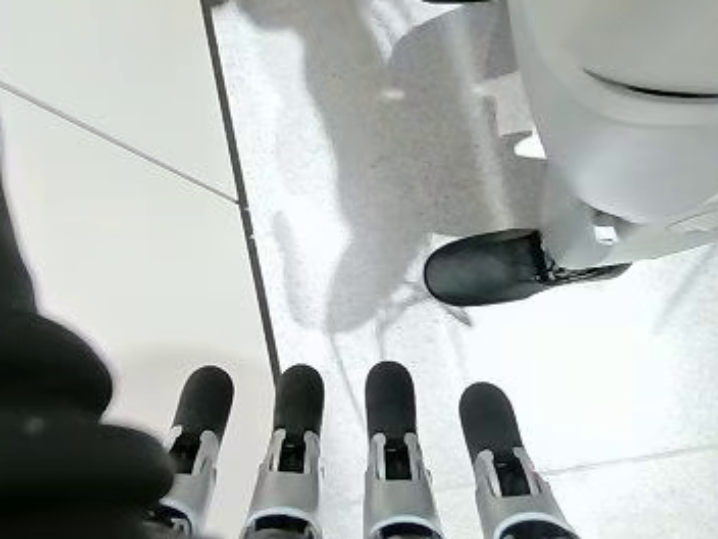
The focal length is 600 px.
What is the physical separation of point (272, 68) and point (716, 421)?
1.676 feet

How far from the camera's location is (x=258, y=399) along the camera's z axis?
1.504ft

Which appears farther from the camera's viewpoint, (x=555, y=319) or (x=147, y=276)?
(x=555, y=319)

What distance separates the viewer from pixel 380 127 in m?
0.586

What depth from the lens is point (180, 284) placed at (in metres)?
0.377

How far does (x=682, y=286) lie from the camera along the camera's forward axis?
1.786ft

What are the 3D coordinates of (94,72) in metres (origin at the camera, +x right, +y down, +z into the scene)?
(-0.147, -0.110, 0.336)

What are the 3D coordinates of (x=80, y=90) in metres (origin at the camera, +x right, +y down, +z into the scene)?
(-0.147, -0.094, 0.316)

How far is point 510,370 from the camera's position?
0.551 m

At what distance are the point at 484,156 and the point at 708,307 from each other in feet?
0.760

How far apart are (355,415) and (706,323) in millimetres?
313

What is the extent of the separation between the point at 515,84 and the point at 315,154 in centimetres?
19.4

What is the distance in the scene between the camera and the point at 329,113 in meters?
0.592

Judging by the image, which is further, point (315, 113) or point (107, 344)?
point (315, 113)

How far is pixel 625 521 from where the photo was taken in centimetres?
52.7

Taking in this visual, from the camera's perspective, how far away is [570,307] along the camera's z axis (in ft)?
1.812

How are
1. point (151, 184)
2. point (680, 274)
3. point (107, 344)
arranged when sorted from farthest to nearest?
point (680, 274) > point (151, 184) > point (107, 344)

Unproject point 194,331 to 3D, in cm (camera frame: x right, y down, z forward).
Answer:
(-10.5, 3.9, 37.9)

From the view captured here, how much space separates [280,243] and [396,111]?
16.7cm

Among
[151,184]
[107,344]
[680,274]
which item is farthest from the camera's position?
[680,274]

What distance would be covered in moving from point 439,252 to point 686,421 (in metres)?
0.253

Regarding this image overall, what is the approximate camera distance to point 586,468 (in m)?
0.535

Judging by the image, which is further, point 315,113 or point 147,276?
point 315,113
